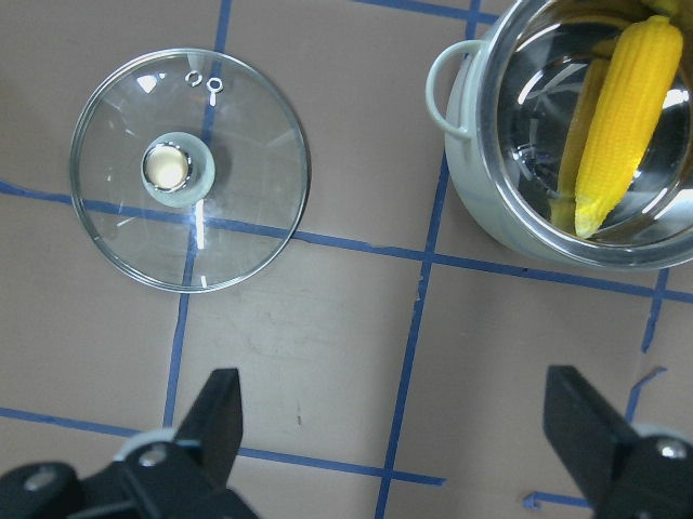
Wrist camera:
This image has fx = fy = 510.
Input: I want to know how far point (493, 321) is from the camera. Measure in m.
Output: Roughly 0.520 m from the viewpoint.
Input: depth of point (46, 500)
Measure in m.
Output: It's 0.087 m away.
Input: Tell me how far into the scene point (9, 235) sits, measured from the camera. Measure in m.
Output: It's about 0.515 m away.
Input: From where this photo was taken, how far away is point (619, 152) in m?
Output: Depth: 0.417 m.
Input: I want to know how far point (622, 36) is from the camera. Measure in m.
Output: 0.429 m or so.
